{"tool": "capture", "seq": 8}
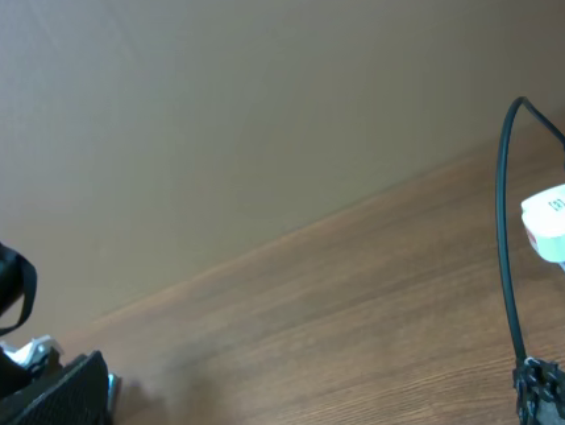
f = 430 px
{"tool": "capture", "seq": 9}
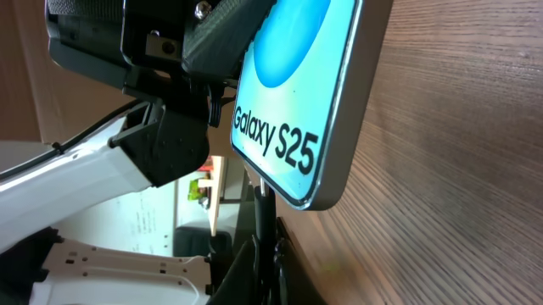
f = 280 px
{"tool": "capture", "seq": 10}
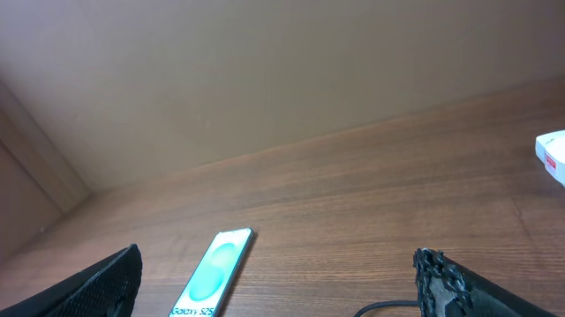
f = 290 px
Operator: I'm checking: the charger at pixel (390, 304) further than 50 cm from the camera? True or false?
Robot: false
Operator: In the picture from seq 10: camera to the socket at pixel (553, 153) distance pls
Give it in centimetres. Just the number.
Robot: 27.0
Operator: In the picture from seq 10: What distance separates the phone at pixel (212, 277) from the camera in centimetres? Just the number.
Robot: 36.8
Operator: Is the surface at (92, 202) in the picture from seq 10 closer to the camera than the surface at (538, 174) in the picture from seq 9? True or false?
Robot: false
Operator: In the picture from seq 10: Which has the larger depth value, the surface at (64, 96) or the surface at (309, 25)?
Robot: surface at (64, 96)
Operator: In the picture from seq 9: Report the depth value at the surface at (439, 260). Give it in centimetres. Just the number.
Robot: 22.2
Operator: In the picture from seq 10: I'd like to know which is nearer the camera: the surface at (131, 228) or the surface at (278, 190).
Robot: surface at (278, 190)
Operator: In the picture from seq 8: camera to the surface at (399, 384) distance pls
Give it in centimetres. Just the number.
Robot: 31.0
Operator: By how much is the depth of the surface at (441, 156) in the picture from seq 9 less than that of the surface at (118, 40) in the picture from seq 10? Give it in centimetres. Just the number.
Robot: 43.0
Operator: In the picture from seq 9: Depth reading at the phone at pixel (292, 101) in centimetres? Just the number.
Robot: 6.8
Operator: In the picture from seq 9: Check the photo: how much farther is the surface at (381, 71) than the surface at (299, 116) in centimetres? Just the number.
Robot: 23.6
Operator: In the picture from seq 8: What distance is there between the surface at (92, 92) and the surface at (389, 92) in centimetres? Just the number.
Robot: 40.0
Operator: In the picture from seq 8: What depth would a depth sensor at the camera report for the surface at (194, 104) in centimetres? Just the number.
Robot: 59.3
